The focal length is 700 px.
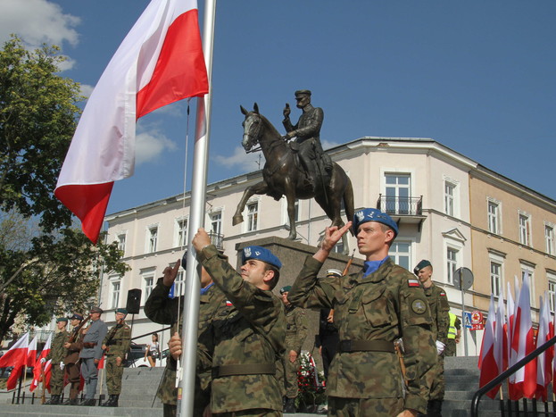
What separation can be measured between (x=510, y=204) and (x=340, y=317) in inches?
1624

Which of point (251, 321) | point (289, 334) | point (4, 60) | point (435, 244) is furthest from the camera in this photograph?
point (435, 244)

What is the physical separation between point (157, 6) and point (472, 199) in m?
37.4

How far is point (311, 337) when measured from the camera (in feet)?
38.4

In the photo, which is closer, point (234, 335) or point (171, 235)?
point (234, 335)

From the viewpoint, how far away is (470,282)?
16463mm

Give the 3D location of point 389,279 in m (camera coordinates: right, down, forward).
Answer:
(0.72, 0.46, 4.51)

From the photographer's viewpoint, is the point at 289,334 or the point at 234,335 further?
the point at 289,334

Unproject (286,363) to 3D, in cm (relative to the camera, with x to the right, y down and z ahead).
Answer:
(11, 210, 944)

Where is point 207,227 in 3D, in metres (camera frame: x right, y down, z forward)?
(-4.99, 1.33, 49.48)

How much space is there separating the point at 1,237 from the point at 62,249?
11.9 metres

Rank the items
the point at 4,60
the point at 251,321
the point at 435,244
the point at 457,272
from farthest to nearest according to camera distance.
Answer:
1. the point at 435,244
2. the point at 4,60
3. the point at 457,272
4. the point at 251,321

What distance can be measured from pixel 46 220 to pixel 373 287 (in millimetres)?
23690

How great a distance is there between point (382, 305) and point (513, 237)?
41.1m

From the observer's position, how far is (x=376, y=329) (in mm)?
4421

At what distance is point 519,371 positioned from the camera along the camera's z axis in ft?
24.2

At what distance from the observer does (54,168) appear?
25.8m

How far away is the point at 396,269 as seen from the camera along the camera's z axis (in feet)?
15.1

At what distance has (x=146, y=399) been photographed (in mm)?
13342

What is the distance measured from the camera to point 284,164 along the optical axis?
1248 centimetres

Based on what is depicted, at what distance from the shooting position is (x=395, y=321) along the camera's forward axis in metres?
4.45

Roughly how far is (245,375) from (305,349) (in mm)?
7104
